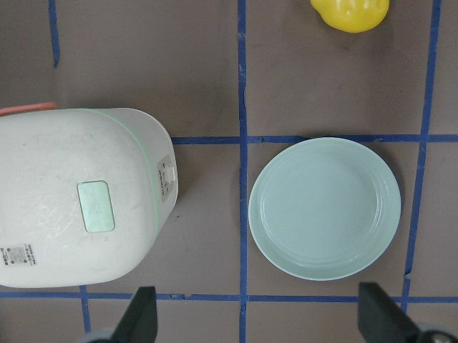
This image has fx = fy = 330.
Across the image, toward the small white latch button, which way does the pale green rectangle need to go? Left or right? -> right
In the direction the gripper is pointing, would moving 95 millimeters take the fingertips beyond the small white latch button? -> no
Will moving the gripper forward by 60 millimeters undershoot the pale green rectangle at the fingertips? -> yes
